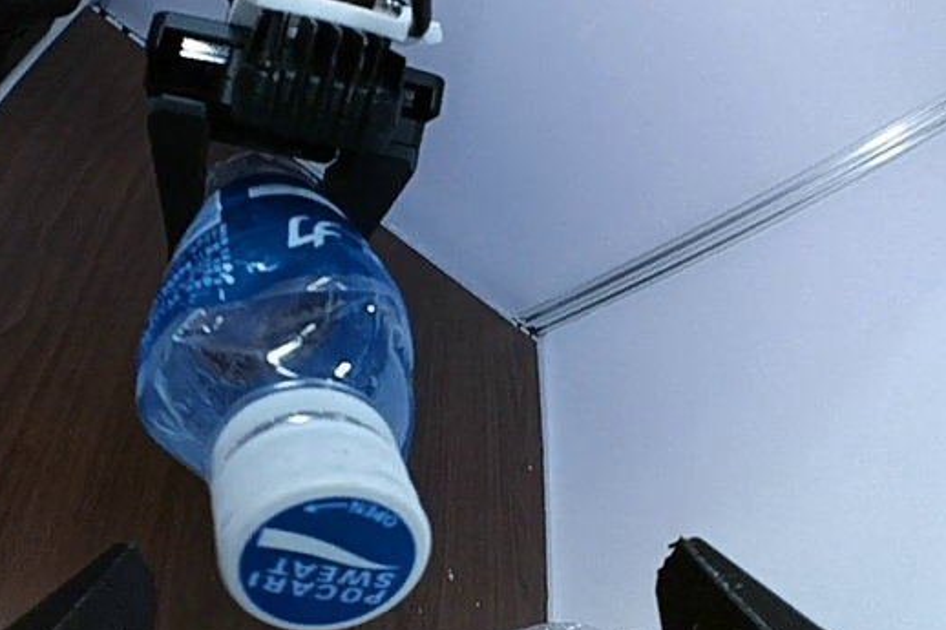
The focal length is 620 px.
A time-of-flight sensor at the camera times light round trips. Which gives the shorter round trip: the bottle at column 274, row 351 or the cap at column 324, row 530?
The cap

Comparing closeness to the camera, which of these claims is accurate: the cap at column 324, row 530 is nearer or the bottle at column 274, row 351 is nearer?
The cap is nearer

If this photo were flipped upside down, would the bottle at column 274, row 351 appear above the cap at column 324, row 530?
No

To tow the bottle at column 274, row 351 toward the nearer side edge of the picture, do you pull it left?
Yes

